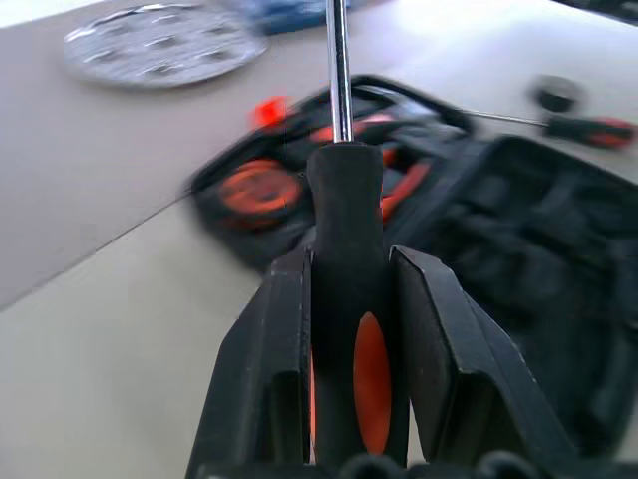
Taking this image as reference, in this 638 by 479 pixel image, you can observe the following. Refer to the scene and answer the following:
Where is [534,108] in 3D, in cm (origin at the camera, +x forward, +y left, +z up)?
(39.5, -22.0, 13.5)

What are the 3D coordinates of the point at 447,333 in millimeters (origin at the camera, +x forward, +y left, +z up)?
(63, -21, -15)

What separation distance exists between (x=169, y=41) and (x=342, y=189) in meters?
0.385

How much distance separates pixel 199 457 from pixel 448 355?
0.039 meters

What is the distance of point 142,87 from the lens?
366 mm

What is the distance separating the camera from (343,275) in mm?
87

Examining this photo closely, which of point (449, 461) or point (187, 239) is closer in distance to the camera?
point (449, 461)

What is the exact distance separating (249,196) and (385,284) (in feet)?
0.594

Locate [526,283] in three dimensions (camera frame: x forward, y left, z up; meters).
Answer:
(0.242, -0.129, -0.027)

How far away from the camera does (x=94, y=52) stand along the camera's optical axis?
40.0 cm

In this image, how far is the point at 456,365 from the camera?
59mm

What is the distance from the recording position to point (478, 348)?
0.202 ft

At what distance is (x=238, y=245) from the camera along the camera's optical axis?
24.3 centimetres

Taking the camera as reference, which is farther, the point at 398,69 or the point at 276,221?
the point at 398,69

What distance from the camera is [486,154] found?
306mm

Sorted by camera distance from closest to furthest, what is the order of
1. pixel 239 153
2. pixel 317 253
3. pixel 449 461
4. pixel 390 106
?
pixel 449 461
pixel 317 253
pixel 239 153
pixel 390 106

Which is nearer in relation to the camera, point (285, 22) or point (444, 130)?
point (444, 130)

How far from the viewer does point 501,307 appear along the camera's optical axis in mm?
232

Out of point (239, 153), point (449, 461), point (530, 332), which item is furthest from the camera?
point (239, 153)

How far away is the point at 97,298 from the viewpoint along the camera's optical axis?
0.230 metres

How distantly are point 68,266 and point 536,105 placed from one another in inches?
17.28

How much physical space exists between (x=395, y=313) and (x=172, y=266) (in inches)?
7.29

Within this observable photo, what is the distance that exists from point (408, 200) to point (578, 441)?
0.536ft
